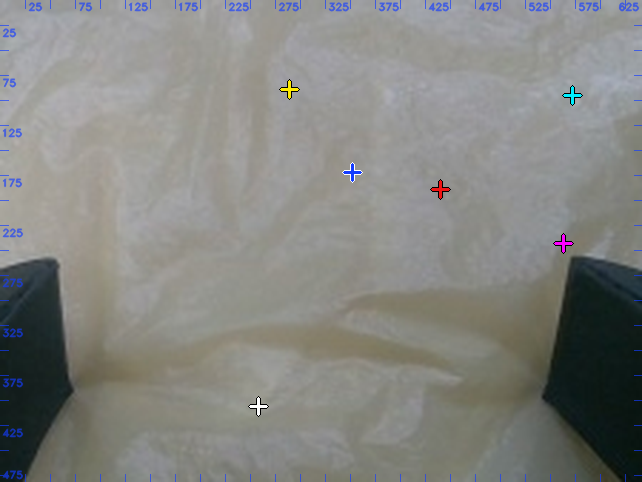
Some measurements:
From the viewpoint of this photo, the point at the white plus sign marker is 4 inches away.
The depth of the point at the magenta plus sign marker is 4 inches.
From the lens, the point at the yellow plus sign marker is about 5 inches away.
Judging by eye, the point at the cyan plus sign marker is 5 inches from the camera.
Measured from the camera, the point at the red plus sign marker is 4 inches away.
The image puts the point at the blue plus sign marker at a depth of 4 inches.
